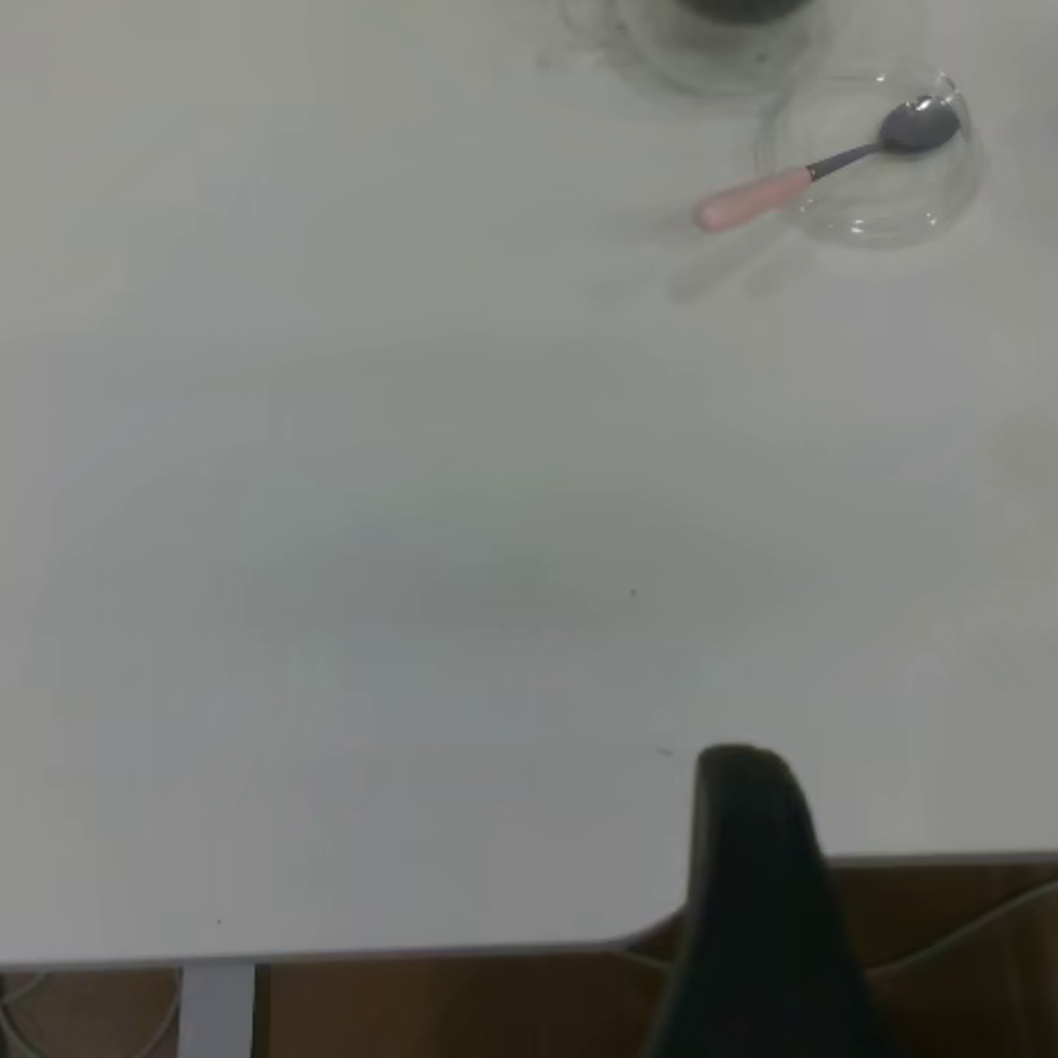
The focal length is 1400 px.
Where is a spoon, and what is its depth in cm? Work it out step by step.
Position in the image: (921, 127)
Opposite edges: (705, 229), (953, 110)
Size in pixels = √((953 − 705)² + (229 − 110)²) = 275 px
True size ≈ 11.9 cm
Depth = focal length × true size ÷ size in pixels = 1400 × 11.9 ÷ 275 = 60.6 cm
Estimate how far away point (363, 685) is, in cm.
49.1
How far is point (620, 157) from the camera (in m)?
0.583
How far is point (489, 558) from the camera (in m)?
0.510
